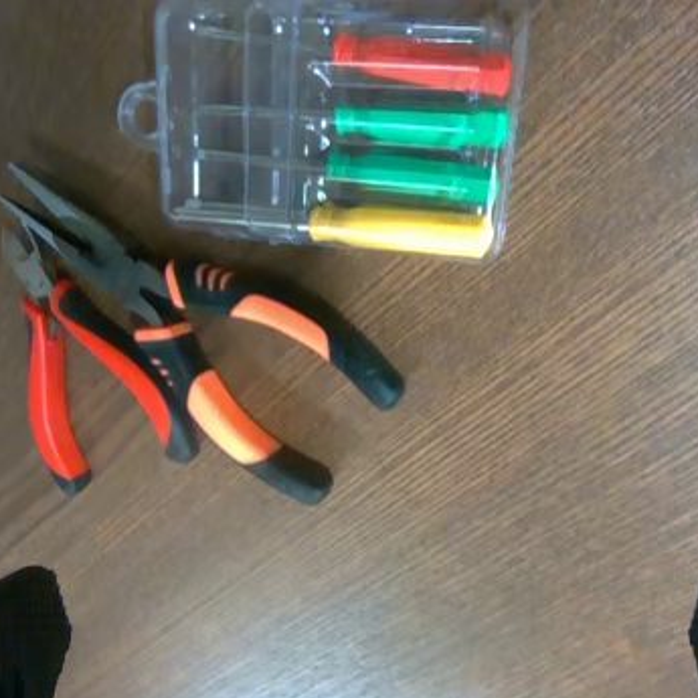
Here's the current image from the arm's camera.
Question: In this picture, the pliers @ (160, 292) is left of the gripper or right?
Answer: left

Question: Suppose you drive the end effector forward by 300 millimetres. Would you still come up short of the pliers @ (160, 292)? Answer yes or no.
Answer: no

